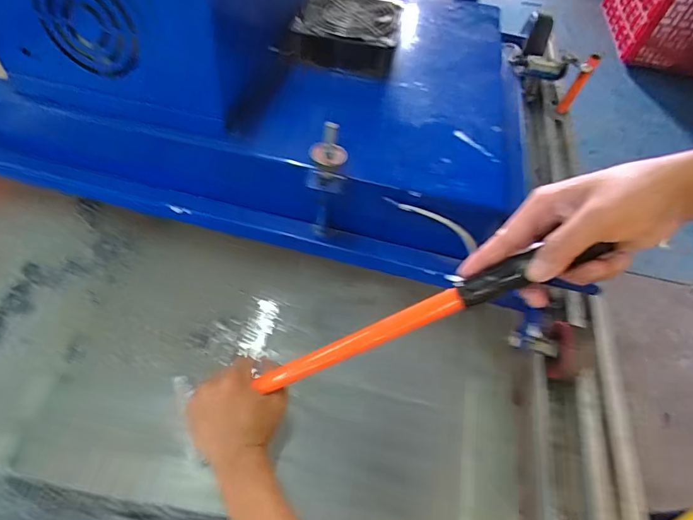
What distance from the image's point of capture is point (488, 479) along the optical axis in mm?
475

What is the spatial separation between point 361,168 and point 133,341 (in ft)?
1.16

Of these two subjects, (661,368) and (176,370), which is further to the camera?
(661,368)

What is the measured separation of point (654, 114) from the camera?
2.09 meters

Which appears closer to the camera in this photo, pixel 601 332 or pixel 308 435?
pixel 308 435

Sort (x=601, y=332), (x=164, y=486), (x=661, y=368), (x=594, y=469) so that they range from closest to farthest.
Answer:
1. (x=164, y=486)
2. (x=594, y=469)
3. (x=601, y=332)
4. (x=661, y=368)

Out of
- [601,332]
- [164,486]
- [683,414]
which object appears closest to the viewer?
[164,486]

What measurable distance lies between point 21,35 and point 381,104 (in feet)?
1.40

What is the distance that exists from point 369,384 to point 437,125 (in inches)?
13.19

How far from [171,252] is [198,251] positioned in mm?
39

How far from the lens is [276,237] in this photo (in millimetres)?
551

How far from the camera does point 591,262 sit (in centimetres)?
32.6

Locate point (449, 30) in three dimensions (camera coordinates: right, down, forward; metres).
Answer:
(0.170, -0.380, 0.701)

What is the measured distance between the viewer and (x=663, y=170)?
0.30 meters

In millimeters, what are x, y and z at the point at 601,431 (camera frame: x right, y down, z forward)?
(283, 191, 506)

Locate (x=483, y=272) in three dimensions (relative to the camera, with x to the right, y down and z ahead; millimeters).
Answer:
(113, 9, 365)

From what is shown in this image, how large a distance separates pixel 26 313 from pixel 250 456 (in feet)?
1.17

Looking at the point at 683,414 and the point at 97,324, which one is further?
the point at 683,414

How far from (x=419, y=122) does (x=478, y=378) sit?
328 mm

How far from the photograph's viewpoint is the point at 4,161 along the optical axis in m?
0.56

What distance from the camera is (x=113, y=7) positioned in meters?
0.40

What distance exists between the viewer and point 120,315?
21.29 inches

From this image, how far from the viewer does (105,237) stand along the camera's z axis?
60.2 cm
